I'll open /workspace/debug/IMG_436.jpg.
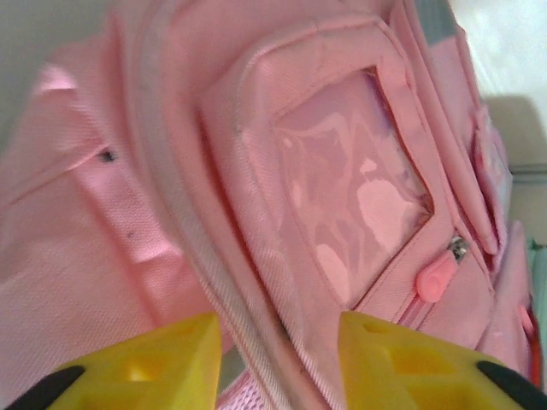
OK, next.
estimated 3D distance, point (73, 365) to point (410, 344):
6.9 cm
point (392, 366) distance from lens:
6.7 cm
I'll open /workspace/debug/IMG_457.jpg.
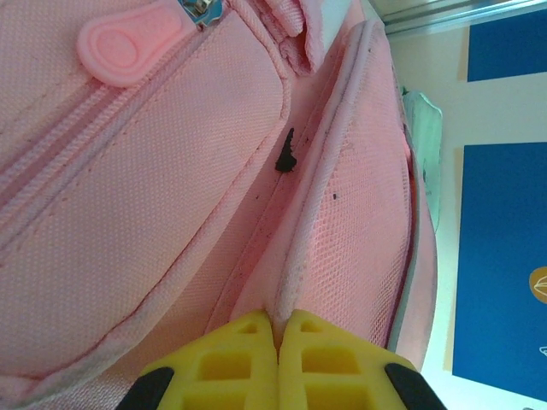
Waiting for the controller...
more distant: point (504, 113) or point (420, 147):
Point (504, 113)
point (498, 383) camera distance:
57.6 cm
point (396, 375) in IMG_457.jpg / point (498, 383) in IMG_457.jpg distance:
69.2 cm
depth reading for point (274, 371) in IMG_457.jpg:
6.2 cm
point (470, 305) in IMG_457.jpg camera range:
59.2 cm
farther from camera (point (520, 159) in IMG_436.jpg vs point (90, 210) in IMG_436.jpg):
Point (520, 159) in IMG_436.jpg
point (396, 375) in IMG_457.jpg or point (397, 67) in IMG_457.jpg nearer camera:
Point (396, 375) in IMG_457.jpg
